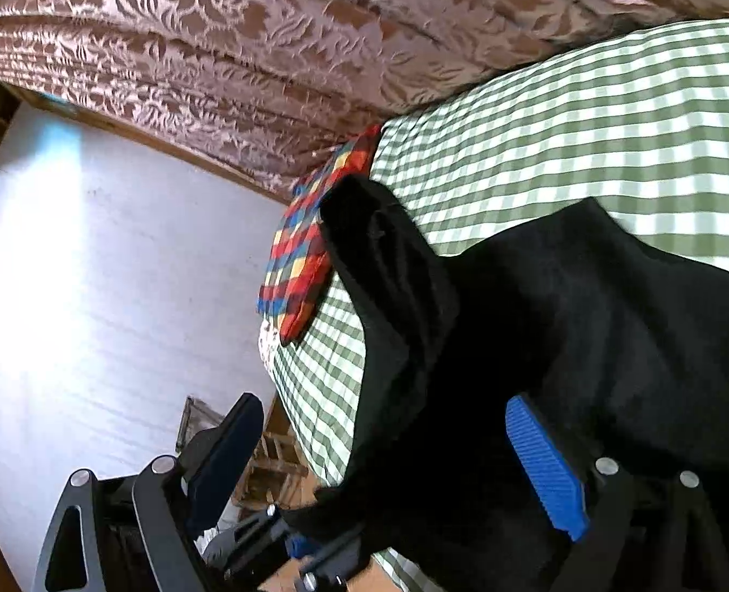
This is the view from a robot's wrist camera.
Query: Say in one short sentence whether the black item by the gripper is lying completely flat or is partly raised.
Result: It is partly raised, with a fold sticking up near the gripper.
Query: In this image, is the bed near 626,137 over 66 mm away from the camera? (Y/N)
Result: Y
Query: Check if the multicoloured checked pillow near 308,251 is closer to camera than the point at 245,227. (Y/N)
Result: Y
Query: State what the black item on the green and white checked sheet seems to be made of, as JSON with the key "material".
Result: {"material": "fabric"}
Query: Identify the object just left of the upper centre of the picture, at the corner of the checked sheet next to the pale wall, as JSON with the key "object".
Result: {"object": "pillow"}
